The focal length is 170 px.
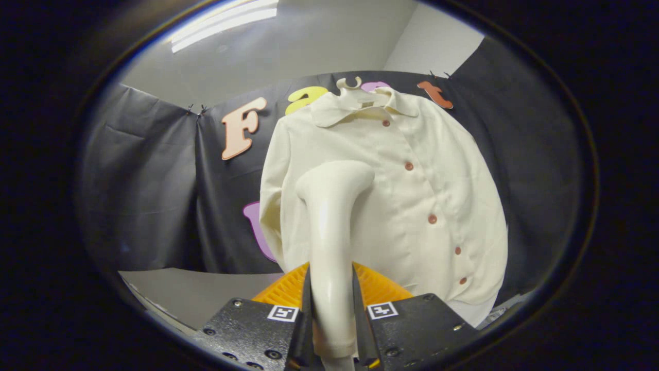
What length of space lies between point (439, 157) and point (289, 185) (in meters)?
0.264

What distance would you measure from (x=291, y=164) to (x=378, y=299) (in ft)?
0.771

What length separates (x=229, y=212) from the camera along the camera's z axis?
57.8 cm

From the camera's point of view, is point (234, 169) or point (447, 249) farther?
point (234, 169)

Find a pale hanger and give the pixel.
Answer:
(348, 90)

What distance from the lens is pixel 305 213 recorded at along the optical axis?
0.742 ft

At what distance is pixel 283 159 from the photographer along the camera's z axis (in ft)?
0.855

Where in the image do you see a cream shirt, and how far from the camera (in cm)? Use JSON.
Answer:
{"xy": [412, 206], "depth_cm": 22.7}

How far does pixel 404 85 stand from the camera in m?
0.732

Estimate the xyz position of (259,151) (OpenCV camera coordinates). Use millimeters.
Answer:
(-297, -187, 618)

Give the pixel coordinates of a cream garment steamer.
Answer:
(329,221)

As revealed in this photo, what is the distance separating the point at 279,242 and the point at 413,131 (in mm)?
320

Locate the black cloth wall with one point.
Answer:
(149, 196)

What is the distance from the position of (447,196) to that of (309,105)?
1.102 feet

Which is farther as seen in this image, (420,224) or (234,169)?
(234,169)

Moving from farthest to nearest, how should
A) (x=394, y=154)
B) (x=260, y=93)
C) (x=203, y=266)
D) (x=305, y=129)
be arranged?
(x=260, y=93) > (x=203, y=266) > (x=305, y=129) > (x=394, y=154)

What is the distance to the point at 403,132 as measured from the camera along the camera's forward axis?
271 millimetres

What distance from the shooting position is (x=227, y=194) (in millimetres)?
588

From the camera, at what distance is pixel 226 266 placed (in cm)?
51.2

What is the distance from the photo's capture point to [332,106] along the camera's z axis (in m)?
0.278

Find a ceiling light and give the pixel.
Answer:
[221, 26]

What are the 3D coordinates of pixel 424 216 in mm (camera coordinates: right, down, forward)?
(134, 40, 221)
